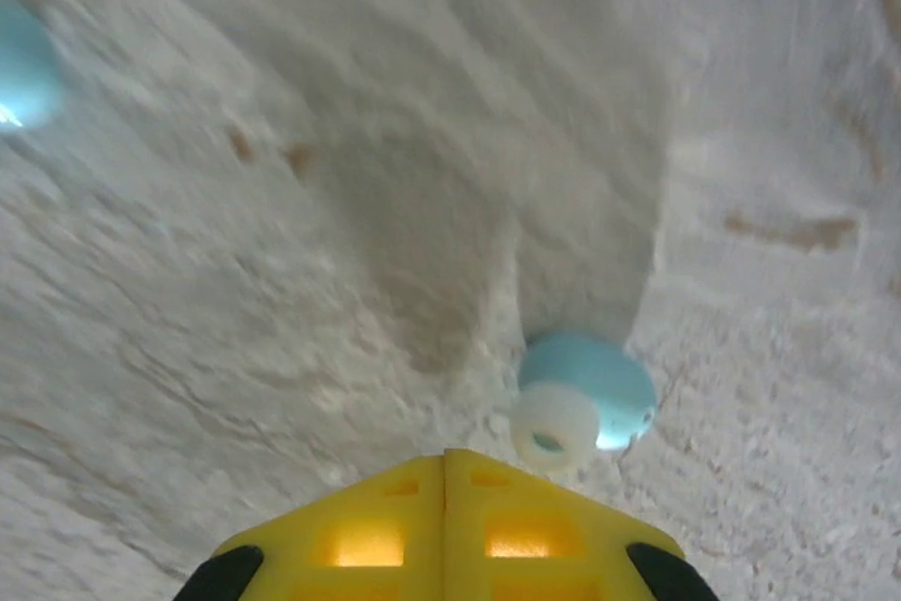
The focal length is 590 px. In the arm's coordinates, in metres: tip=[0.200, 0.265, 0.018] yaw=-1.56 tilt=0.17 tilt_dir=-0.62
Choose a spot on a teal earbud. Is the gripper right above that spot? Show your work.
Teal earbud: at (586, 398)
Where the gripper would land: (440, 459)
Offset right in the picture ≈ 0.019 m
Offset up in the picture ≈ 0.019 m
Picture right, in the arm's axes = (cos(yaw), sin(yaw)) = (cos(-1.56), sin(-1.56)) = (0.011, -1.000)
Picture up, in the arm's axes = (-sin(yaw), cos(yaw)) = (1.000, 0.011)
Move = offset right × picture right + offset up × picture up = 0.019 × (0.011, -1.000) + 0.019 × (1.000, 0.011) = (0.019, -0.019) m
Target = tip + move = (0.200, 0.265) + (0.019, -0.019) = (0.219, 0.246) m
Length of the move = √(0.019² + (-0.019)²) = 0.027 m
Lined up (within 0.02 m)? 0.027 ≥ 0.02, so no
